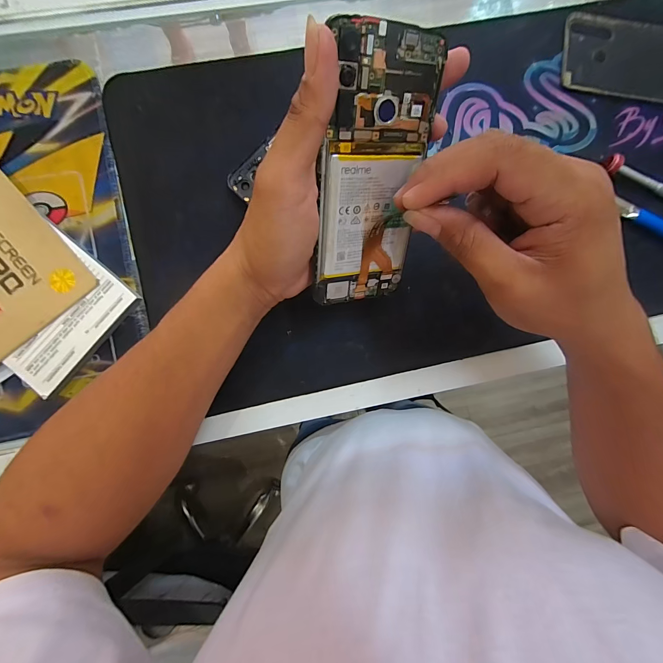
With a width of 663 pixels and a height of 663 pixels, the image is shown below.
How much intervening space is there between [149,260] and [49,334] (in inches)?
3.66

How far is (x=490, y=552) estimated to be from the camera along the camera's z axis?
17.9 centimetres

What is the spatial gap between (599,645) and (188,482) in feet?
4.351

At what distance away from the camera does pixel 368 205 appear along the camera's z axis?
0.205 metres

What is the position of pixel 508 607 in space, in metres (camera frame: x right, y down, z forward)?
(0.082, 0.127, 0.153)

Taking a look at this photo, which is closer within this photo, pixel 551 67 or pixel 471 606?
pixel 471 606

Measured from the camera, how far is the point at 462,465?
27.6 cm

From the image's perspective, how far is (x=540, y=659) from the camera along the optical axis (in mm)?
135

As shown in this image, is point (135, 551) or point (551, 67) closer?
point (551, 67)

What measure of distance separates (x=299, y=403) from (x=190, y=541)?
3.207 ft

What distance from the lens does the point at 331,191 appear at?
192mm

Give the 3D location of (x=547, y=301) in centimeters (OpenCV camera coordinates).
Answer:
(11.0, -1.5, 16.7)

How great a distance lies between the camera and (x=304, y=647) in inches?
5.92

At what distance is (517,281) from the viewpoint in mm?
168

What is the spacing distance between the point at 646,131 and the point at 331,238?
1.137ft

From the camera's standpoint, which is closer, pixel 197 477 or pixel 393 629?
pixel 393 629

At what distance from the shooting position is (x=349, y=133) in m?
0.179

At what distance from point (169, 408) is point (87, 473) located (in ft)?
0.181

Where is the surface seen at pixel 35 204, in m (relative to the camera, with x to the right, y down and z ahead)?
(-0.241, -0.104, 0.270)

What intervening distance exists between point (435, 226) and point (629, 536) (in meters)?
0.288

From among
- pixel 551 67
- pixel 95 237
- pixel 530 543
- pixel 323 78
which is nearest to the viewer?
pixel 323 78

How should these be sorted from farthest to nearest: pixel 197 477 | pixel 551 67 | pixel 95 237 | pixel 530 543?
1. pixel 197 477
2. pixel 551 67
3. pixel 95 237
4. pixel 530 543

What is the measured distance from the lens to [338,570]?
7.22 inches
